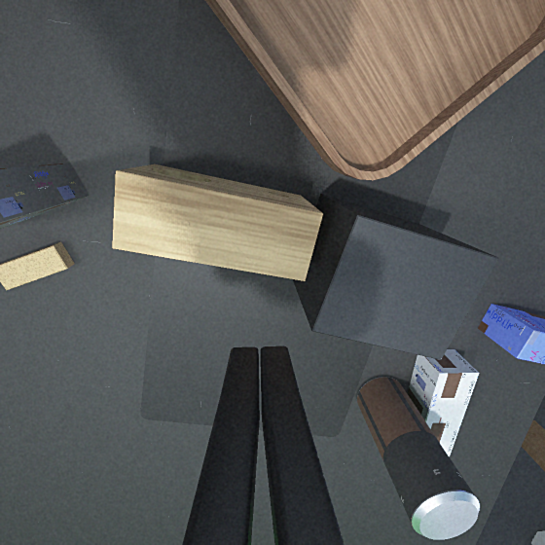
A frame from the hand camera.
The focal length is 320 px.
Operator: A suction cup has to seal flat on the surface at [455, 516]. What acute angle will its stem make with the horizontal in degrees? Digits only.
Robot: 90
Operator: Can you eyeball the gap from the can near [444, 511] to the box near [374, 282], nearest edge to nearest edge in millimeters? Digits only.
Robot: 92
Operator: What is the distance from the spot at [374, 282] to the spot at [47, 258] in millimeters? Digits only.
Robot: 258
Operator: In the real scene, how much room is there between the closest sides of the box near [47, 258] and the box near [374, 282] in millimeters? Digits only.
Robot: 193
